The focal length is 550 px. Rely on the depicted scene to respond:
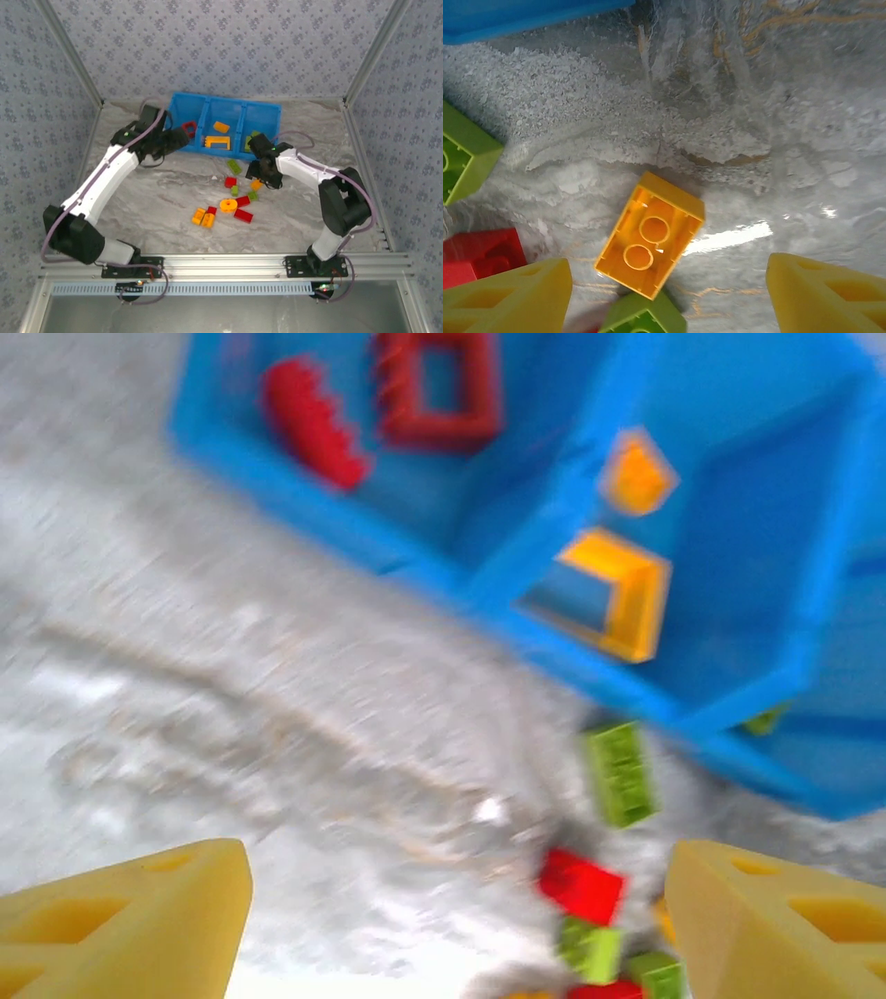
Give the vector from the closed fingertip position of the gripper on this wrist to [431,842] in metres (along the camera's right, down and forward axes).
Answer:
(-0.012, 0.066, 0.221)

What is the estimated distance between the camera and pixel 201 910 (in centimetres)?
7.8

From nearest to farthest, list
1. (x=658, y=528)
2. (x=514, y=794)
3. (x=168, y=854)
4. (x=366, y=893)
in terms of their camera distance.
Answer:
(x=168, y=854), (x=366, y=893), (x=514, y=794), (x=658, y=528)

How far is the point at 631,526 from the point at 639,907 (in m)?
0.262

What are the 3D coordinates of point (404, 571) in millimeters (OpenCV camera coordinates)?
(-22, -46, 261)

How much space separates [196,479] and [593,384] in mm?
196

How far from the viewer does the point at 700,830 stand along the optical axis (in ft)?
1.295

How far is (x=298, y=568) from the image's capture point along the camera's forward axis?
0.290m

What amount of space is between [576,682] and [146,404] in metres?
0.275

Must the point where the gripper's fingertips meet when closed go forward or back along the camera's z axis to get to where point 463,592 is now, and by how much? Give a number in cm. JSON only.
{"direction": "forward", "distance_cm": 16.9}

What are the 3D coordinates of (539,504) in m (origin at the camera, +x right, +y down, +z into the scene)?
(0.037, -0.067, 0.223)

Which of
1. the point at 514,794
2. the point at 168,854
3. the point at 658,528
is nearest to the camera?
the point at 168,854

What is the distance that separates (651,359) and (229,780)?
0.283 m

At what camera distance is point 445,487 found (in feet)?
1.054

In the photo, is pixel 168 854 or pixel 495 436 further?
pixel 495 436

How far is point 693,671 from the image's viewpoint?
327 mm

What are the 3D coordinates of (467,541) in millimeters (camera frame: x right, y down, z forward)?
(10, -70, 303)

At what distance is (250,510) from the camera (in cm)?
28.1

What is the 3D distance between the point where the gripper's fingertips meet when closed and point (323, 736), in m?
0.211

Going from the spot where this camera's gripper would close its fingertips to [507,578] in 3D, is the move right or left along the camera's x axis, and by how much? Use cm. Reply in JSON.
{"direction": "right", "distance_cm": 2.5}

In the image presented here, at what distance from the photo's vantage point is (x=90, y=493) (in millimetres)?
253

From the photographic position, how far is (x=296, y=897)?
28.4cm

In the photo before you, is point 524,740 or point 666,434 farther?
point 666,434

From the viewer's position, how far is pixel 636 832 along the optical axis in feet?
1.221

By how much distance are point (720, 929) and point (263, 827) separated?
247 millimetres

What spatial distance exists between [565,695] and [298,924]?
0.674ft

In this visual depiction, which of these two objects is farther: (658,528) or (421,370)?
(658,528)
